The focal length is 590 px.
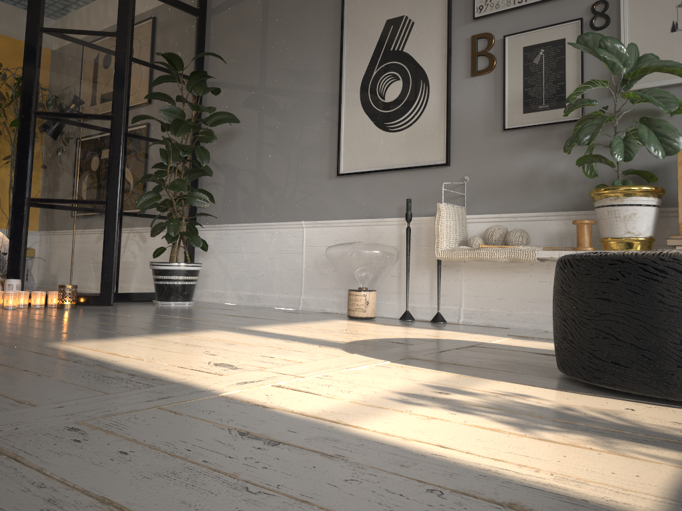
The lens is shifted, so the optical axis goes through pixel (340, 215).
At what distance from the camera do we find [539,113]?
3.06 meters

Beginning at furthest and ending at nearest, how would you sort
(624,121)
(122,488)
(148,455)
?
(624,121)
(148,455)
(122,488)

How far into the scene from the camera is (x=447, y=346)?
220 centimetres

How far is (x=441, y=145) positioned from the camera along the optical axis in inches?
134

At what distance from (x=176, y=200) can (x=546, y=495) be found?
367 cm

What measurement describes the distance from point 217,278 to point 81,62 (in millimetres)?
1801

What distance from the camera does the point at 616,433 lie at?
1064mm

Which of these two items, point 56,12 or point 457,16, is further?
point 56,12

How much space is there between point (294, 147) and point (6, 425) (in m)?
3.27

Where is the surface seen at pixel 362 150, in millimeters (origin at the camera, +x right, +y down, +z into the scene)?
(138, -412, 3754)

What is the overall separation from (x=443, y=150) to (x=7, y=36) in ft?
17.1

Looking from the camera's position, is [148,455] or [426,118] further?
[426,118]

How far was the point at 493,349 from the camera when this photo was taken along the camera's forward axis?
86.0 inches

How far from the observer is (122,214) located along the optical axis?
4.25m

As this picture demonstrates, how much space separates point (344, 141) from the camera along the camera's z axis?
385cm

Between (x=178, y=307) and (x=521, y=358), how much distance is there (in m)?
2.56

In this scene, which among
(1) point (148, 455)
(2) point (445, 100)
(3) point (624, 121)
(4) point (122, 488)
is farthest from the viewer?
(2) point (445, 100)

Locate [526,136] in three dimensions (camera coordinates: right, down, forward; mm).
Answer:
(983, -416, 3122)

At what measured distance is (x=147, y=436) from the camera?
0.97 meters

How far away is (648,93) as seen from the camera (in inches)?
95.8

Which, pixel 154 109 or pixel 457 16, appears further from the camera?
pixel 154 109

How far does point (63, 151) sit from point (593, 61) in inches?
124

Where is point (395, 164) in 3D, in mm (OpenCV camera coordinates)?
(335, -313, 3590)
